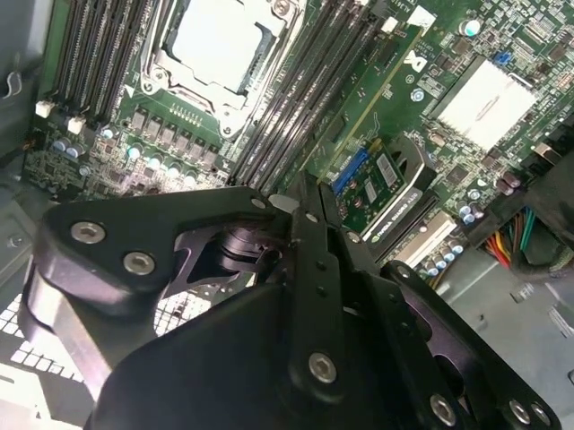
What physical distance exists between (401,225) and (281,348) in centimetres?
22.0

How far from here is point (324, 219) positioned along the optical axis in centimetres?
13.7

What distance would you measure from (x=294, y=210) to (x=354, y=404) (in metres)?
0.08

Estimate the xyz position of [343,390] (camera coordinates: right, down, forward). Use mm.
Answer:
(10, 31, 62)

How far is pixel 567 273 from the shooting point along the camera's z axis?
0.20m

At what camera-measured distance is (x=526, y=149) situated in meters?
0.24

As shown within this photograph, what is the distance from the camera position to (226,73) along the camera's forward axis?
213 mm

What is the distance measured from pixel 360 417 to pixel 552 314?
0.20m

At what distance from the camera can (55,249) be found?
0.07 meters

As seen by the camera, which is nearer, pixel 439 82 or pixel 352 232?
pixel 352 232

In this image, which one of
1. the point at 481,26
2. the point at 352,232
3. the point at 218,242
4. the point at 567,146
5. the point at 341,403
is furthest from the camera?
the point at 567,146

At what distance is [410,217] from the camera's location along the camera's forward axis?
266mm

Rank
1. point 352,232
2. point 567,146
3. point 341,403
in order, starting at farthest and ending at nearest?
1. point 567,146
2. point 352,232
3. point 341,403

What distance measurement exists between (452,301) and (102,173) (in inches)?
11.15

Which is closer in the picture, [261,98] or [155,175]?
[261,98]

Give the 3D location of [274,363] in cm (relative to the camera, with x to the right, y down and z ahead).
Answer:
(-0.2, 2.9, 6.9)

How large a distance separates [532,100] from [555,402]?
169mm

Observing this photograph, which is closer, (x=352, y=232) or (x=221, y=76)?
(x=352, y=232)

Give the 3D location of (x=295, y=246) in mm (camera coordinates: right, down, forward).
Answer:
(3, 10, 102)

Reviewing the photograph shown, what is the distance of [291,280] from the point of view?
87 mm

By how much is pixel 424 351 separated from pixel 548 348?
0.17 meters

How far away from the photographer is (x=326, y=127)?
0.23 meters

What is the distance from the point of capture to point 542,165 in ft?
0.77
